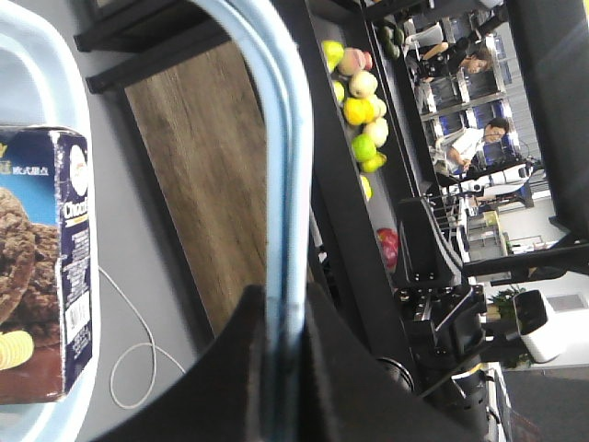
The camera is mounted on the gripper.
Operator: Camera-wise, the cookies at column 41, row 267 or the blue handle at column 283, row 167, which is closer?
[1] the blue handle
[2] the cookies
Robot: 1
Operator: Tell me how far into the scene the spot at column 559, row 117 sits, measured from the camera.
[1] 152 cm
[2] 78 cm
Robot: 1
Operator: From the camera, how far is the spot at column 212, row 412? Round it.
Robot: 6 cm
Operator: What's the camera's distance to the spot at column 462, row 395?
[1] 40 cm
[2] 5 cm
[3] 20 cm
[4] 10 cm
Robot: 1
Operator: How far is the spot at column 373, row 105 from me, looking through this camera?
[1] 83 cm
[2] 48 cm
[3] 249 cm
[4] 143 cm
Robot: 4
Operator: Which is at less depth: the spot at column 259, row 149 or the spot at column 38, row 400?
[1] the spot at column 259, row 149
[2] the spot at column 38, row 400
Robot: 2
